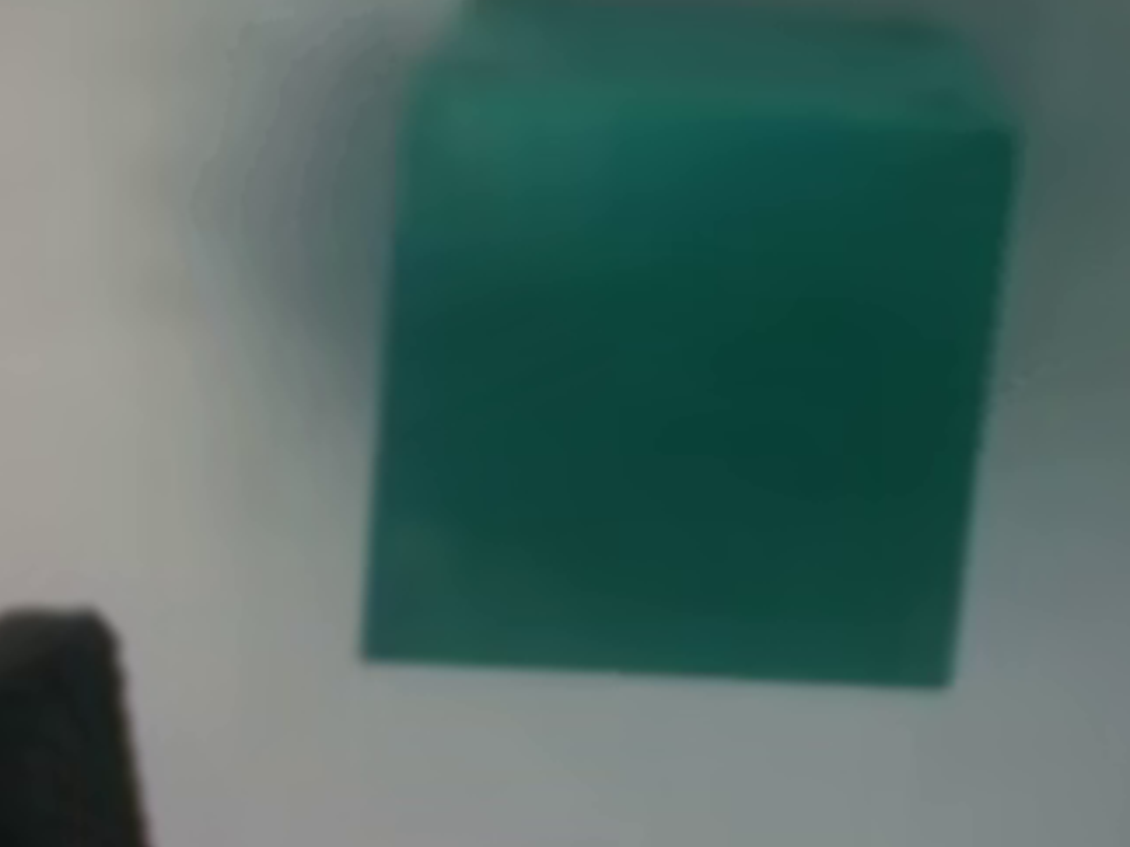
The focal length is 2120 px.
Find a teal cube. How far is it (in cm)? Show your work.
Pixel: (687, 372)
Opposite edges: (385, 312), (992, 361)
Span in the image = √((992 − 385)² + (361 − 312)²) = 609 px
Real span ≈ 3.7 cm
Depth = focal length × real span / span in the image = 2120 × 3.7 / 609 = 12.9 cm
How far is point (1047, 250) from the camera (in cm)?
16.5
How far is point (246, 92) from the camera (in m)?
0.157
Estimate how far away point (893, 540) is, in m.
0.132
